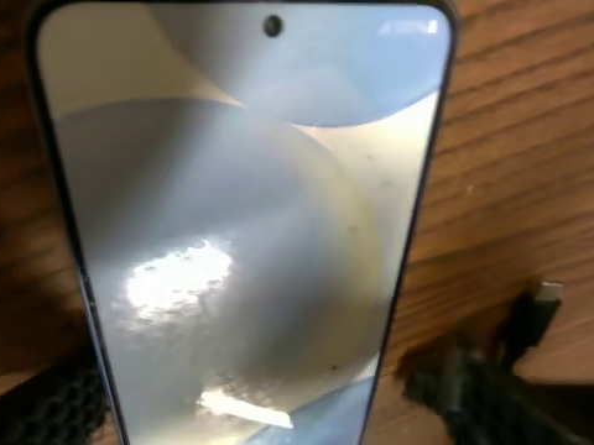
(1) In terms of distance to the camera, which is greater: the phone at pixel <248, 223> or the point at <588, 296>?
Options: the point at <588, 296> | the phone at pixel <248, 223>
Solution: the point at <588, 296>
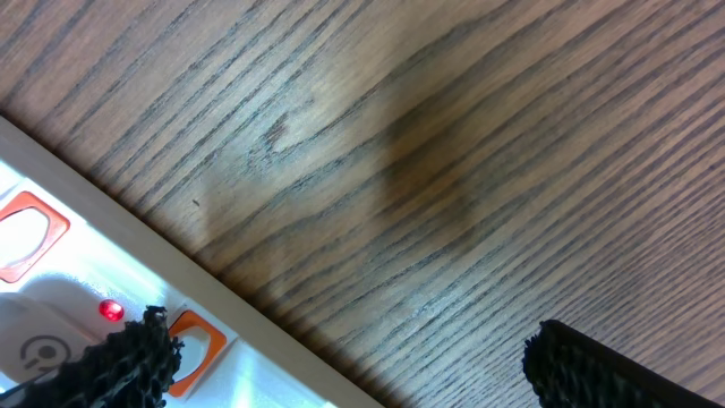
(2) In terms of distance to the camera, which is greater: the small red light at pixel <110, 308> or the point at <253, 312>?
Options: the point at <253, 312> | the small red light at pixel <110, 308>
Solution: the point at <253, 312>
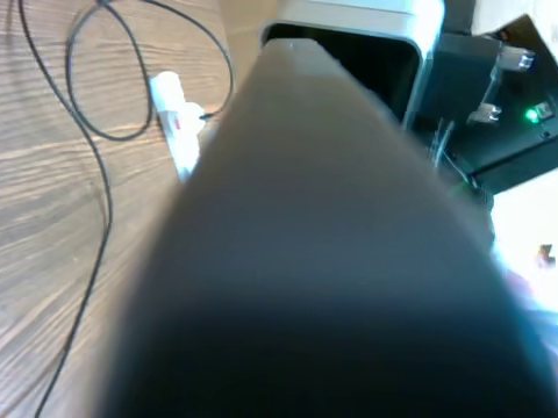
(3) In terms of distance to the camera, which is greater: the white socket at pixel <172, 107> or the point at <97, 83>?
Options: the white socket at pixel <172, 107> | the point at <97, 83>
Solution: the white socket at pixel <172, 107>
